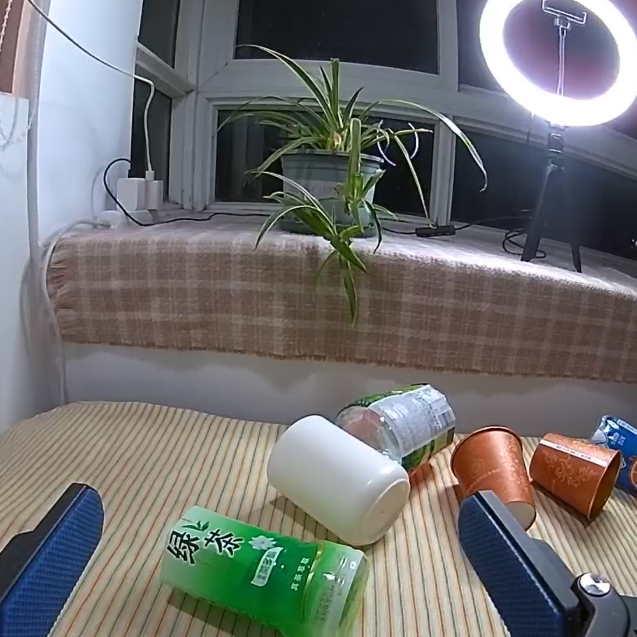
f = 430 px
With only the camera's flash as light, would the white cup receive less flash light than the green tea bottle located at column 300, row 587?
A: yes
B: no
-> A
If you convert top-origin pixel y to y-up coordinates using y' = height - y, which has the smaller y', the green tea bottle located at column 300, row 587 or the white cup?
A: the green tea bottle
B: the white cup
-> A
